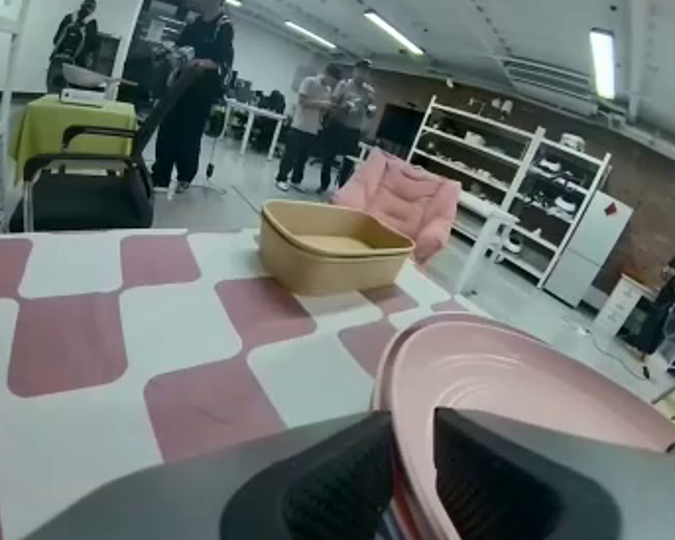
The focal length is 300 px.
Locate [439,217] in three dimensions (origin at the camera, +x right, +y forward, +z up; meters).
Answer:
(0.578, 1.614, 0.305)

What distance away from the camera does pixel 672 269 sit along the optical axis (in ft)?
6.693

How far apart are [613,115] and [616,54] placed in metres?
1.086

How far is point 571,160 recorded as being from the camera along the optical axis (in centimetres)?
305.0

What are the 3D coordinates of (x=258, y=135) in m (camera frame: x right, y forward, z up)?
(-1.471, 5.146, 2.384)

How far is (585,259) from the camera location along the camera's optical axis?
9.461 feet

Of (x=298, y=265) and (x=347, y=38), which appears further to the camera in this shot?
(x=347, y=38)

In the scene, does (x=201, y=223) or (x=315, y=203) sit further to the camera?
(x=201, y=223)

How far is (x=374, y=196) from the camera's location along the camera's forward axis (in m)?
1.776

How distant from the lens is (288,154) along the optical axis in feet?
11.157

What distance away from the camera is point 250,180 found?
344.2 cm

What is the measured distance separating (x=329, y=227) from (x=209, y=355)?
23.7 centimetres

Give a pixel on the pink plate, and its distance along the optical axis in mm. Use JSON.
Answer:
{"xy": [546, 399], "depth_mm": 147}

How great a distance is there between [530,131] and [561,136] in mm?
492

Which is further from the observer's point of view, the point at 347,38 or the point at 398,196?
the point at 347,38

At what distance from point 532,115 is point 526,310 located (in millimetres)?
3168

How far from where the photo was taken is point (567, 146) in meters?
2.927

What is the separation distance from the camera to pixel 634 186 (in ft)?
8.759
